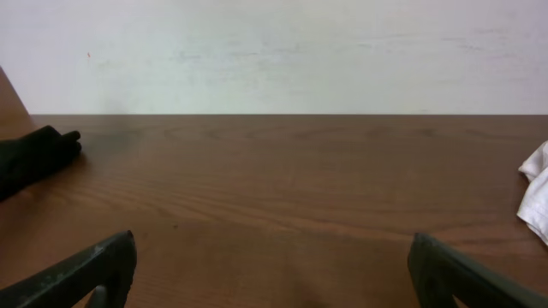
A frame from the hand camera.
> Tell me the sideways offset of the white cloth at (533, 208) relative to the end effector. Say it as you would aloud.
Right twenty-seven centimetres
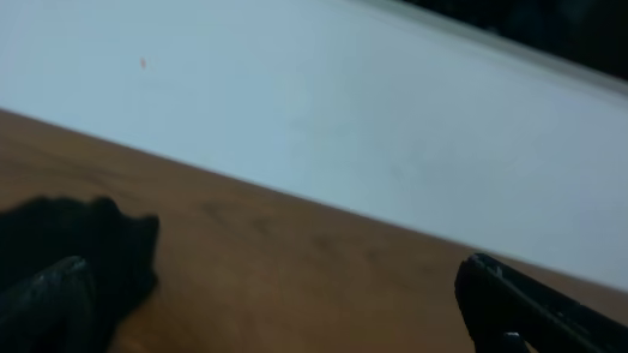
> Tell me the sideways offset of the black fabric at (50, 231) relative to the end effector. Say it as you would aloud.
Left twenty-six centimetres
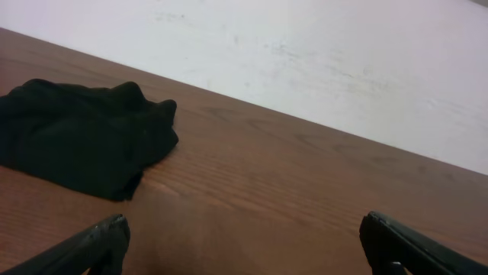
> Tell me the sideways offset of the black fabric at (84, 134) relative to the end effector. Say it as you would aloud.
Left nineteen centimetres
